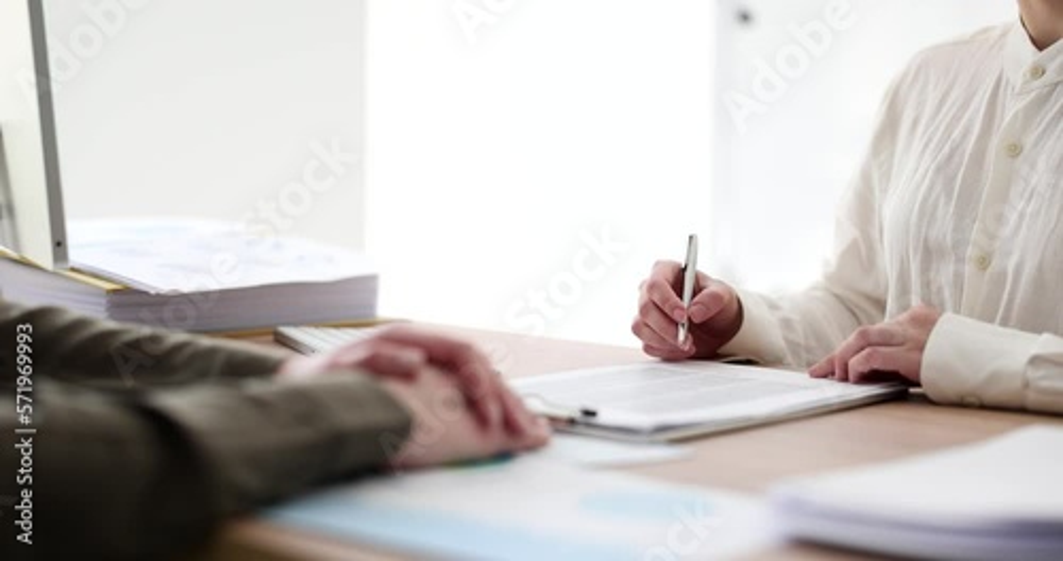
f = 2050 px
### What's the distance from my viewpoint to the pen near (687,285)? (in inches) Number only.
89.5

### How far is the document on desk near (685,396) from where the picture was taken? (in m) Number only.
1.938

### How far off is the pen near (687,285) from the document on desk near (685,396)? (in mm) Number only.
351

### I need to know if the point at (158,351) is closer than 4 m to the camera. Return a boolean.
True

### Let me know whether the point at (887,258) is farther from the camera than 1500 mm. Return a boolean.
True

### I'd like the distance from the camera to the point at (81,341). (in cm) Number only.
181.3

